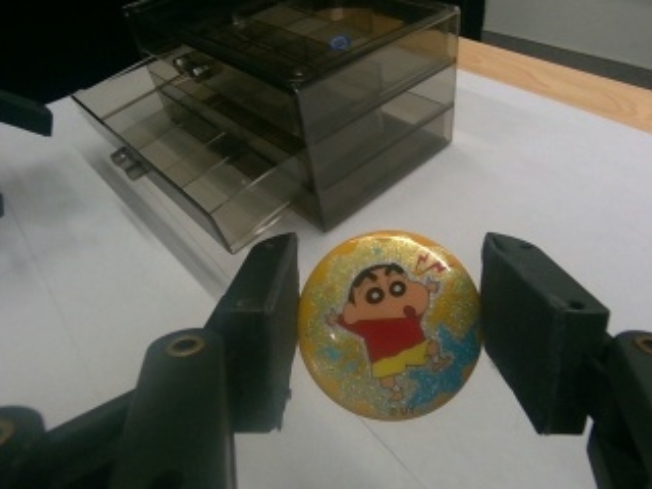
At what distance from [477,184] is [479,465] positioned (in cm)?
18.4

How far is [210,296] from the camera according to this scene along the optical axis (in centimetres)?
27.5

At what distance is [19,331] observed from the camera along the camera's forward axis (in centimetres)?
28.1

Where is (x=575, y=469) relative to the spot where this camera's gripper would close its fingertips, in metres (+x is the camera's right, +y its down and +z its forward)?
(0.089, 0.088, 0.066)

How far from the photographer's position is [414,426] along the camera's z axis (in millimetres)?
201

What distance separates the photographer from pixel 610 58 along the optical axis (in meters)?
1.391

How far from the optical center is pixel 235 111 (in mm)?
293

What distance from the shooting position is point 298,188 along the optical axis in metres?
0.260

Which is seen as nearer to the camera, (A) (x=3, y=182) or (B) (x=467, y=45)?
(A) (x=3, y=182)

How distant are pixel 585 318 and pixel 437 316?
0.028 meters

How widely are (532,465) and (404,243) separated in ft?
0.486

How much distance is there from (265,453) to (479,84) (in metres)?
0.345

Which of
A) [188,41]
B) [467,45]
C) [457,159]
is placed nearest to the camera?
[188,41]

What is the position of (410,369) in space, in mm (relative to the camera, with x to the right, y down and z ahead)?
(17, 25, 87)

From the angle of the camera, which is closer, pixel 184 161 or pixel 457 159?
pixel 457 159

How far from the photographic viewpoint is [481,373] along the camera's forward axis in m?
0.212

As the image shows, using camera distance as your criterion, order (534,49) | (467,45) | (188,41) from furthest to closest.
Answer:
(534,49) → (467,45) → (188,41)

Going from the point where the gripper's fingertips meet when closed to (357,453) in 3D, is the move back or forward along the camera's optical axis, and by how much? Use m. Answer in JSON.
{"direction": "forward", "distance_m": 0.086}

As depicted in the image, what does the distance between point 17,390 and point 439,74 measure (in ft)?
1.021

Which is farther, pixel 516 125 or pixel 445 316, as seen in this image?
pixel 516 125

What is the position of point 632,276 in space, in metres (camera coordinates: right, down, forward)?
(0.169, 0.017, 0.233)

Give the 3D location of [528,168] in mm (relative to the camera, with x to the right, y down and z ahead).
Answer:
(144, -54, 305)

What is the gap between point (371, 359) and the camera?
88mm

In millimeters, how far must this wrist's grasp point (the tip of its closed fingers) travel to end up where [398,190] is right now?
207

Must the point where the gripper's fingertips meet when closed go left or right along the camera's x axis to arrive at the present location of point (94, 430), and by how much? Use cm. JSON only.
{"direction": "left", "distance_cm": 4.8}

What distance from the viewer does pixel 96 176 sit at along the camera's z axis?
1.262 ft

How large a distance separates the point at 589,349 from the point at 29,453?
0.263 feet
